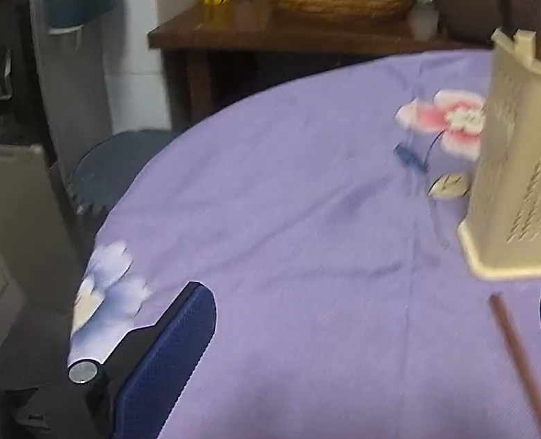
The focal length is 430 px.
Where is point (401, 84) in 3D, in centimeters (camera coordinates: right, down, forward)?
(16.5, -17.4, 50.5)

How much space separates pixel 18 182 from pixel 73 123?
18.4 centimetres

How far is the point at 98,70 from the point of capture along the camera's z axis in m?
0.918

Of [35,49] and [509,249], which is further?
[35,49]

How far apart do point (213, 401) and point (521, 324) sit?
0.190 meters

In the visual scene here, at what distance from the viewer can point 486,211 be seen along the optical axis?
24.7 cm

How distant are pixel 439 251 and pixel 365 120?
0.657ft

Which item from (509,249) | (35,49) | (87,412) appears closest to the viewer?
(87,412)

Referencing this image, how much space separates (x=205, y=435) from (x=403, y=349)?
12.1cm

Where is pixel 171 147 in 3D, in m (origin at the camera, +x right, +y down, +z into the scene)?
(-0.101, -0.068, 0.414)

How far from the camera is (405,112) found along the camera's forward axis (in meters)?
0.449

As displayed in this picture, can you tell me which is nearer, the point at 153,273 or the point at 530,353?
the point at 530,353

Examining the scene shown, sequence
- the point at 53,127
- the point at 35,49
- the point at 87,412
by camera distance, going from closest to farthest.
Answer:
the point at 87,412 → the point at 35,49 → the point at 53,127

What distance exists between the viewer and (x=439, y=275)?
269 millimetres

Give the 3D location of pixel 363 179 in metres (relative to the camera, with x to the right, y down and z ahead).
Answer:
(0.080, -0.034, 0.357)

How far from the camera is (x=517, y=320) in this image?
0.759ft

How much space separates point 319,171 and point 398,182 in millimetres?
70

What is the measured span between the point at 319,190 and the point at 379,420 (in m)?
0.198

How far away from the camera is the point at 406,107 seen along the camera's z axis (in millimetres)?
456

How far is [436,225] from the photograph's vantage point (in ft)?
1.004

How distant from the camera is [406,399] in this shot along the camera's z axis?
0.205 m

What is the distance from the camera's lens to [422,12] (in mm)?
888

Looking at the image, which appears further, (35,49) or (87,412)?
(35,49)
